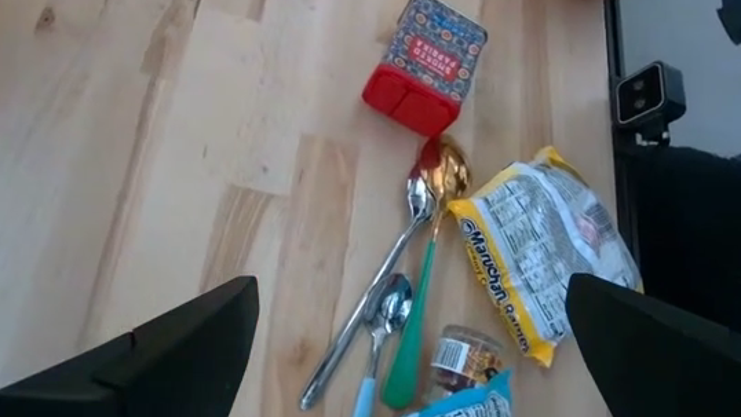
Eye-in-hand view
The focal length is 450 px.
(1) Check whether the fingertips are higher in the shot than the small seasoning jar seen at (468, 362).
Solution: Yes.
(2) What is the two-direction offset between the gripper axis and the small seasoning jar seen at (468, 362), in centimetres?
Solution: Right by 4.7 centimetres / down by 11.8 centimetres.
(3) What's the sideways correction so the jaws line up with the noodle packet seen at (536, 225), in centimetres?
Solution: Right by 10.1 centimetres.
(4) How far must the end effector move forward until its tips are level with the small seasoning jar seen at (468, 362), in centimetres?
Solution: About 12.3 centimetres.
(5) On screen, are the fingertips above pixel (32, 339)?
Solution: Yes.
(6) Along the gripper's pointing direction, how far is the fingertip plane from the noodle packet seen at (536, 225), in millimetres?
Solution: About 189 millimetres.
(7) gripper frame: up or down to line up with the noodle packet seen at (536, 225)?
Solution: Down.
